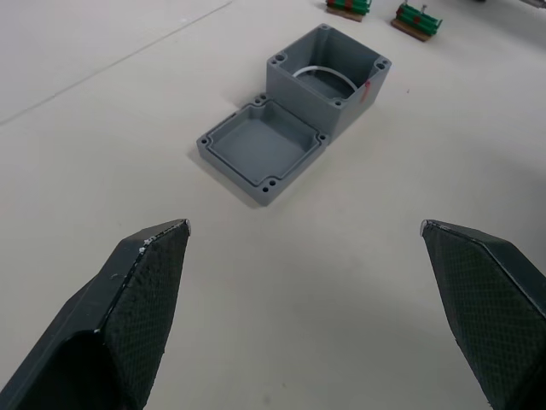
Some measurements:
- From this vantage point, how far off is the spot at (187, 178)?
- ~0.259 m.
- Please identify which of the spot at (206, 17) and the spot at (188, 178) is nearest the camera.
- The spot at (188, 178).
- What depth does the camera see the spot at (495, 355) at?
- ~0.068 m.
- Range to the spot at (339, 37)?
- ~0.294 m.
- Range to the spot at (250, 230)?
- ~0.239 m.
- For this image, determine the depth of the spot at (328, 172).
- ~0.271 m.
